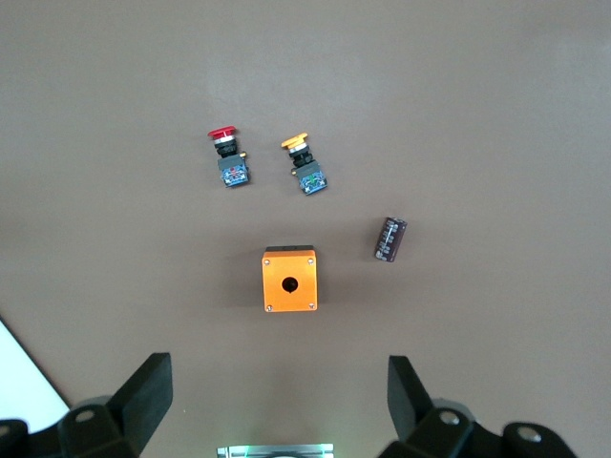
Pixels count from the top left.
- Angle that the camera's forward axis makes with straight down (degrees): 12 degrees
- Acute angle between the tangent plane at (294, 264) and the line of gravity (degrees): 87 degrees
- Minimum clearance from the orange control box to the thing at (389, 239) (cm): 9.1 cm
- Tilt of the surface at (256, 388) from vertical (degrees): 90 degrees
